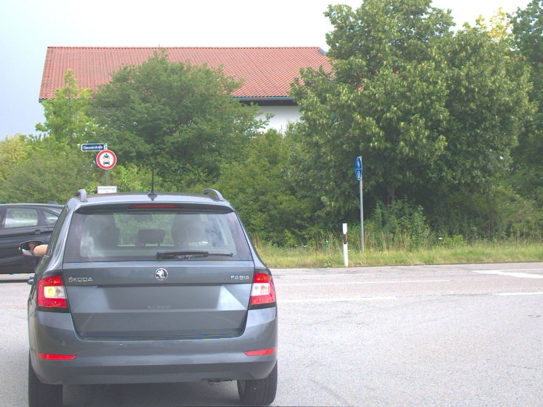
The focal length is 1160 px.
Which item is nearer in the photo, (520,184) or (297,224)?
(297,224)

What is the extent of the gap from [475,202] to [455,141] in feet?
22.3

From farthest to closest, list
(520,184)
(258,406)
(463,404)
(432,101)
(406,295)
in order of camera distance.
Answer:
(520,184), (432,101), (406,295), (463,404), (258,406)

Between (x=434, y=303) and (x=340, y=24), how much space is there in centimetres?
2312

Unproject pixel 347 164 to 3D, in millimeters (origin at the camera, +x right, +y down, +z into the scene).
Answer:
(2318, -1185, 35457)

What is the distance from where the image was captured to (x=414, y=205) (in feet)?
118

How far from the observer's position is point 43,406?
7.38 m

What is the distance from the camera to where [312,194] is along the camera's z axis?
38.6 m

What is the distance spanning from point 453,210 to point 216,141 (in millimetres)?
8682

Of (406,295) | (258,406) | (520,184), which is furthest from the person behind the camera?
(520,184)

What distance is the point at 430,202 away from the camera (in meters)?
41.2

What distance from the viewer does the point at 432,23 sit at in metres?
36.6

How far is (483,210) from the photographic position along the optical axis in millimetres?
40602

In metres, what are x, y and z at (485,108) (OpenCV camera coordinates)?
(6.49, -2.88, 35.41)

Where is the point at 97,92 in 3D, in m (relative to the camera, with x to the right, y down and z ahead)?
(-7.04, -4.44, 46.86)

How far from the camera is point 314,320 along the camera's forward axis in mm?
13276

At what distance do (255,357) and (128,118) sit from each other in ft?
119

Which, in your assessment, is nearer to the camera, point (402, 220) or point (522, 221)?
point (402, 220)

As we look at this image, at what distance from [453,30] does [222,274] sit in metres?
31.6

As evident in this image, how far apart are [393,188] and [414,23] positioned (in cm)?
672

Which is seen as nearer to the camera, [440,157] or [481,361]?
[481,361]

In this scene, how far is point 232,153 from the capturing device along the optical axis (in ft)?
138

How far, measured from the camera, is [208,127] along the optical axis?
40.6 m
